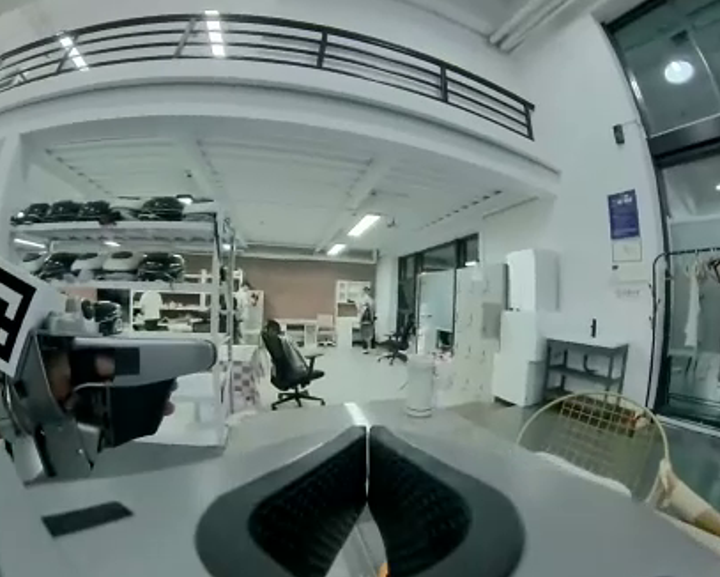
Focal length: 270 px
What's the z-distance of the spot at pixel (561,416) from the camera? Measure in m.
Approximately 2.09m
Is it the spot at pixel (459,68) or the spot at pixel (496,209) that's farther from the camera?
The spot at pixel (496,209)
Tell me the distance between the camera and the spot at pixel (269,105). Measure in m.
Approximately 1.71m
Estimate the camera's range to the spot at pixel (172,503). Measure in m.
Approximately 0.31m
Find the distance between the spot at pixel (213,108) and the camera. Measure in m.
Approximately 1.60m
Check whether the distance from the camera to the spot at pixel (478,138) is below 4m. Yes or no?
Yes
